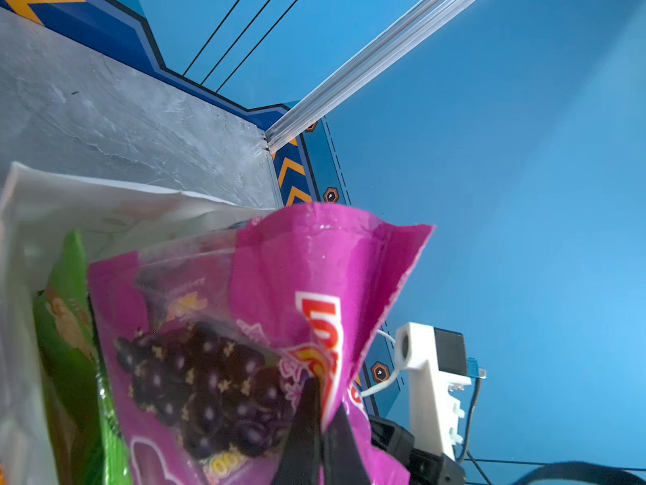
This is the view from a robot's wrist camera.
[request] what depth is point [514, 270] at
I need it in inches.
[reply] 18.3
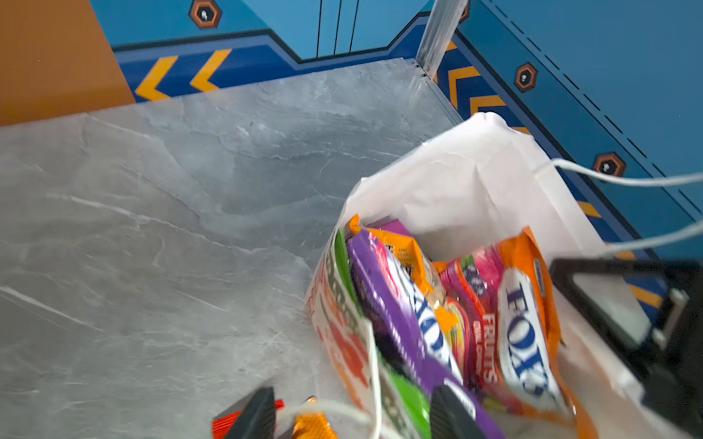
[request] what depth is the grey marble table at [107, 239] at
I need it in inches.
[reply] 16.0
